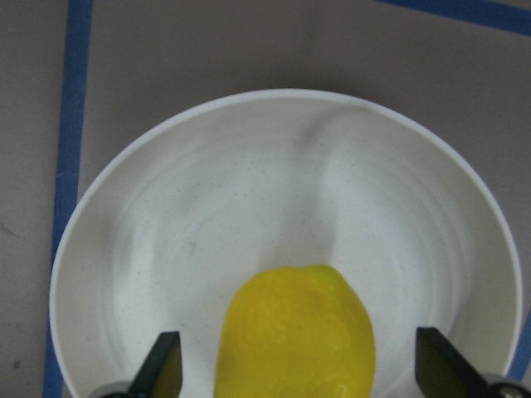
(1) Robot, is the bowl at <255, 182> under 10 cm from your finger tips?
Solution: Yes
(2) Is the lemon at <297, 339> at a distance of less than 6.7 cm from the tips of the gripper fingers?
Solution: Yes
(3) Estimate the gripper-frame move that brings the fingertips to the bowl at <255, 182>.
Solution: Left 1.7 cm; up 6.4 cm; forward 1.7 cm
